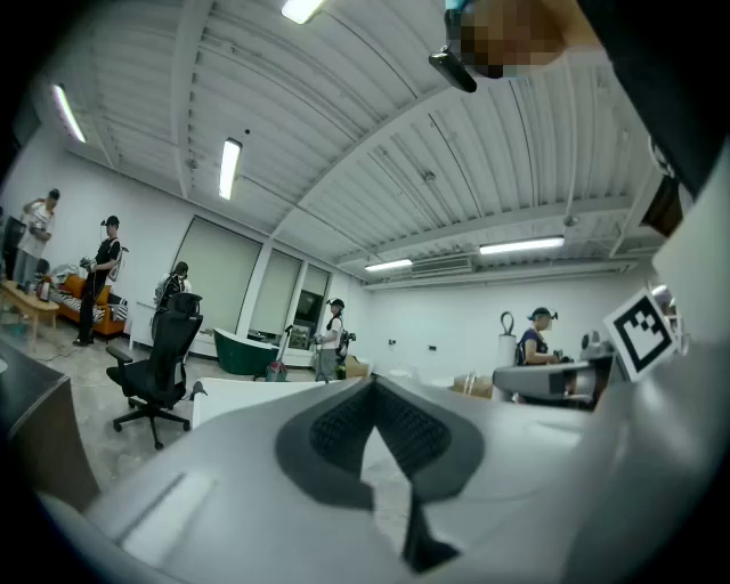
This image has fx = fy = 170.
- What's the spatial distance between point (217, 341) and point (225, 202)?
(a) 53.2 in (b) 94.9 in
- (b) 94.9 in
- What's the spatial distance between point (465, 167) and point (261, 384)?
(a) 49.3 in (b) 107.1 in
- (b) 107.1 in
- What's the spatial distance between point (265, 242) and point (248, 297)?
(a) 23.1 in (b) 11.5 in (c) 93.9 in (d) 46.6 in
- (d) 46.6 in
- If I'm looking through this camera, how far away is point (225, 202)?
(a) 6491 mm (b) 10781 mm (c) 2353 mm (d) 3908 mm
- (c) 2353 mm
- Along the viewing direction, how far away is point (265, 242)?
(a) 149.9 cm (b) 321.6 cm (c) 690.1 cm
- (b) 321.6 cm
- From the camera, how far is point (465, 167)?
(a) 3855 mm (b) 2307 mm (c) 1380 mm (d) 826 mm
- (c) 1380 mm
